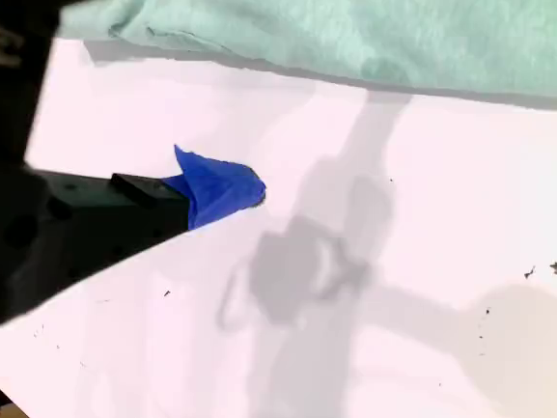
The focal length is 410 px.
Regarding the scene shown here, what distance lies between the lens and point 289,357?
179 millimetres

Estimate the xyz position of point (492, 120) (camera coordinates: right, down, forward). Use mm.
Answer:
(72, -33, 138)

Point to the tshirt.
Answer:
[399,24]

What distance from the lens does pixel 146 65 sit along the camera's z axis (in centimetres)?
24.6

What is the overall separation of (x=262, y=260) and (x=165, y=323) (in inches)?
2.94

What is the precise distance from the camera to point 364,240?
0.159 metres

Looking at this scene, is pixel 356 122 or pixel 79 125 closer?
pixel 356 122

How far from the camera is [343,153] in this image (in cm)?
16.6

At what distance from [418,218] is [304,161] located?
0.055 metres

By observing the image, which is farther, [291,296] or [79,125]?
[79,125]

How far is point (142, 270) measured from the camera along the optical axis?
23.4cm

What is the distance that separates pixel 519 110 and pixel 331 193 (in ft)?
0.237

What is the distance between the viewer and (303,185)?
0.176 metres

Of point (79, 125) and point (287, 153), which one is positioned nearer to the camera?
point (287, 153)

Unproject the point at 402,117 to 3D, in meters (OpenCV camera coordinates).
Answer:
(0.047, -0.038, 0.155)

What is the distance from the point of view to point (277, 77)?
0.627 feet

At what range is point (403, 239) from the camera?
5.98 inches
